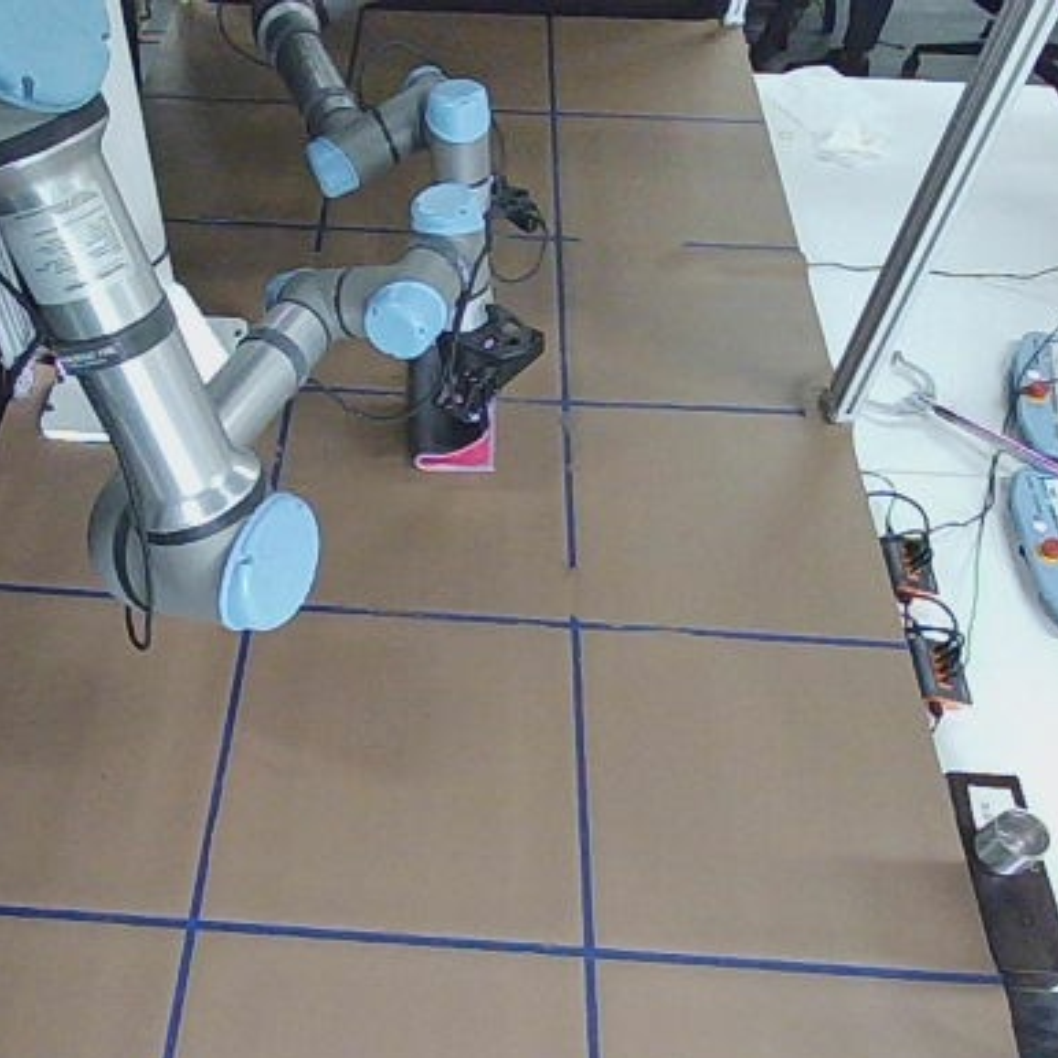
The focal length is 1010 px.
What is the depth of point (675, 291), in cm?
161.5
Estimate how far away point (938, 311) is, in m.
1.750
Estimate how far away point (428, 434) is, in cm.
140.0
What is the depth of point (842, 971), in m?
0.995
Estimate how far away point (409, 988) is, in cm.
98.3
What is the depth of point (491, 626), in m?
1.229
